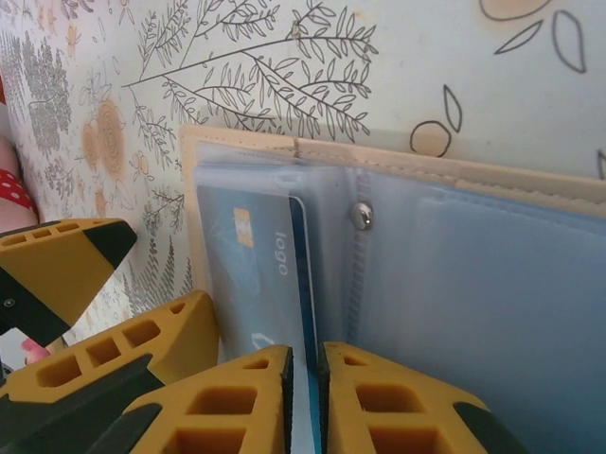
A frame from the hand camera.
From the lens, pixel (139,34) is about 0.166m away.
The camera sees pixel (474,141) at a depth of 0.072m.
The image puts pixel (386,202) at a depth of 0.086m.
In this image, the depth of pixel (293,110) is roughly 0.106m.
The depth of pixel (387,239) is 0.088m.
